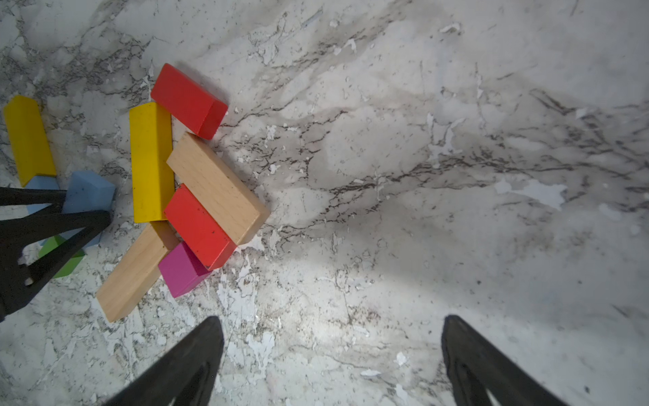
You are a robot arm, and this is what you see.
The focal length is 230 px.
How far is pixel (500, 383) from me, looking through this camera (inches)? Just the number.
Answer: 2.6
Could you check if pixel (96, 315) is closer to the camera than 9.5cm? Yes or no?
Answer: No.
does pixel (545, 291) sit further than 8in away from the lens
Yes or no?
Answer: No.
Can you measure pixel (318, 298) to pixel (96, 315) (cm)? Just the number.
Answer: 23.1
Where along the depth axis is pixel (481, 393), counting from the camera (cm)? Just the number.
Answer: 7.8
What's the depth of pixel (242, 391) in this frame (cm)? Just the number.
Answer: 17.4
